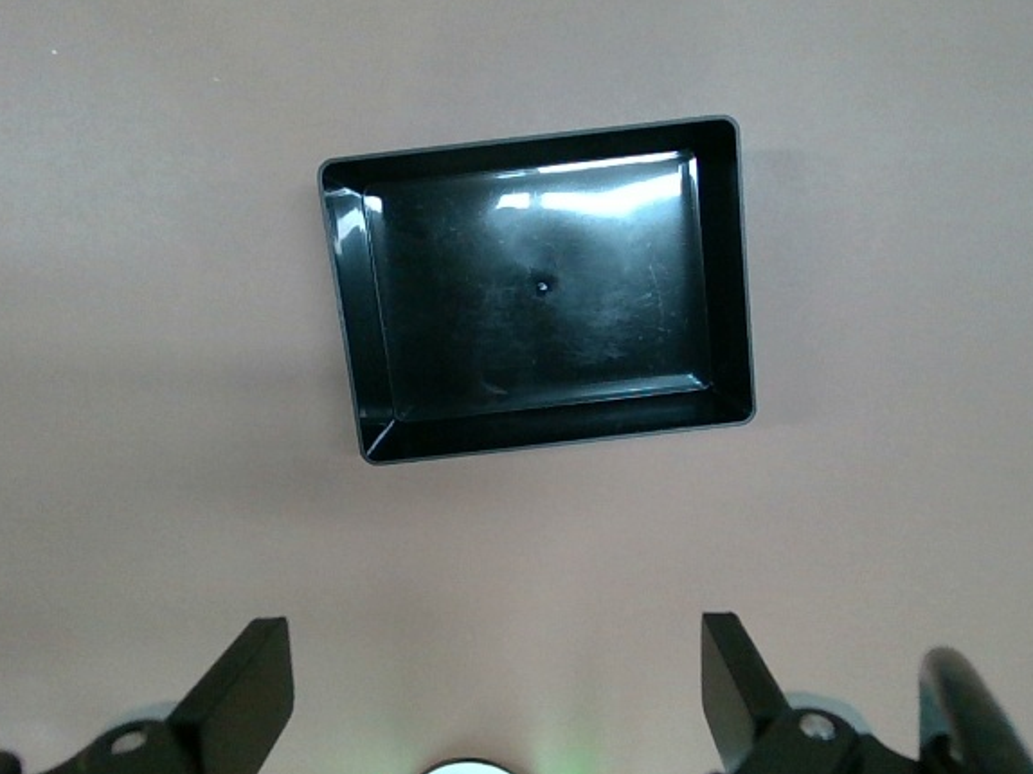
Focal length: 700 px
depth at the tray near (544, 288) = 64.1 centimetres
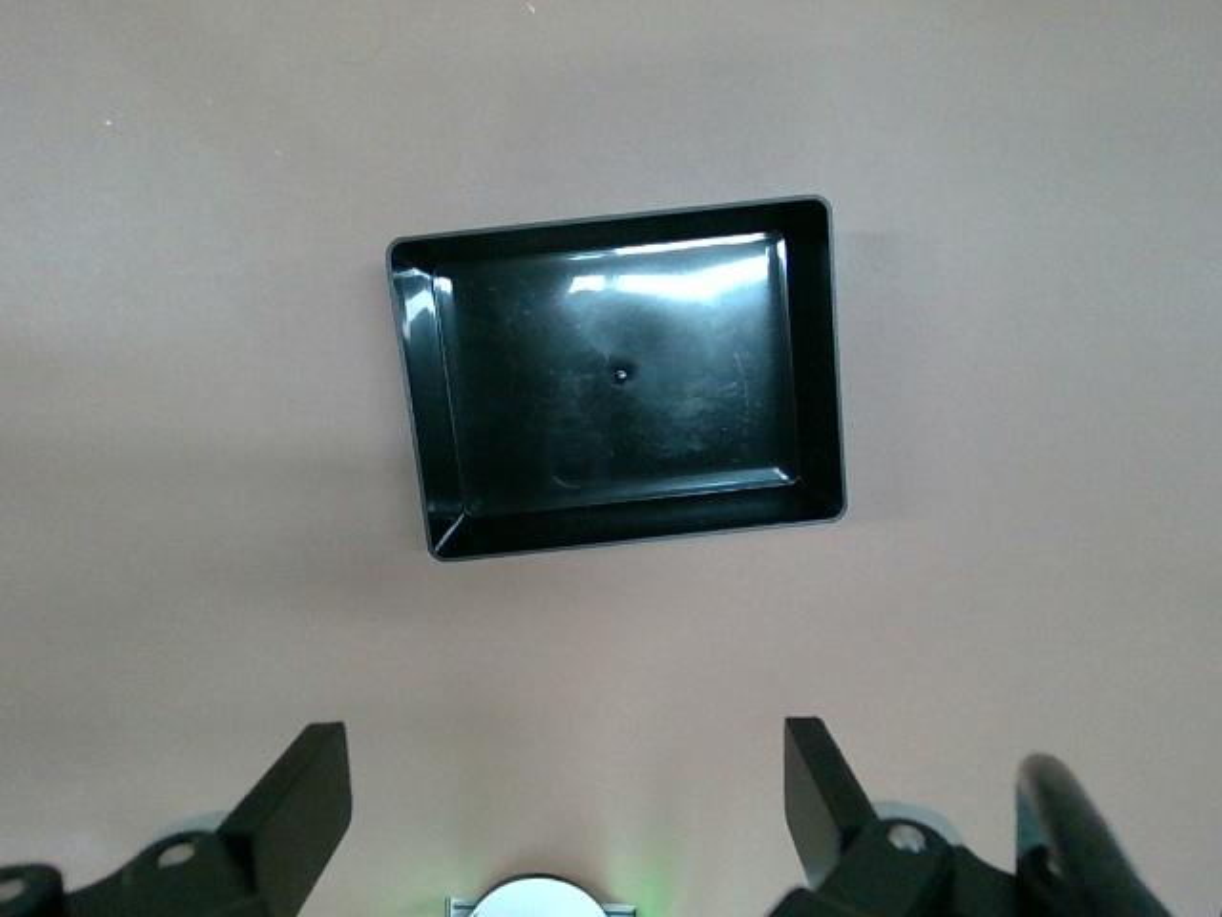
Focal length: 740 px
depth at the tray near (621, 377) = 64.5 centimetres
